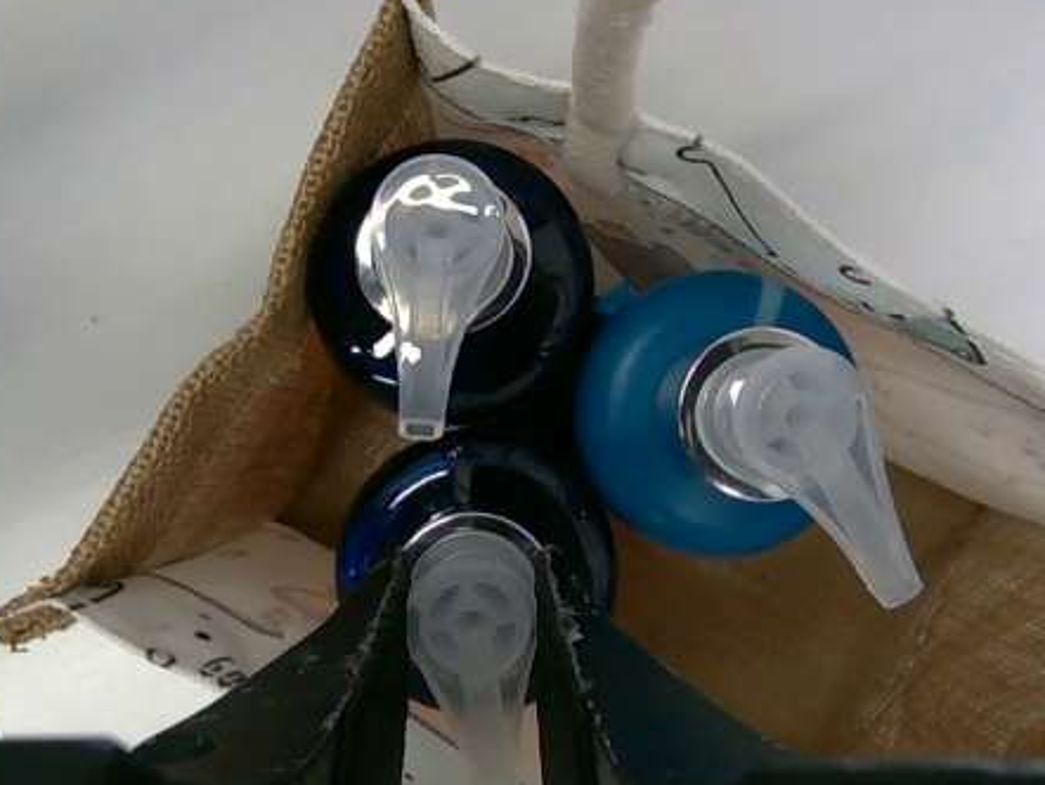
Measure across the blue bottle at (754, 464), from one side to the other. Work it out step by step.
Real span: about 4.7 cm
Edges: (730, 557), (800, 296)
Span in the image = sqrt((800 - 730)^2 + (557 - 296)^2) = 270 px
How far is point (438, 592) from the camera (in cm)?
12.6
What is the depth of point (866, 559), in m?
0.120
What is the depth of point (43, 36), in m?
0.309
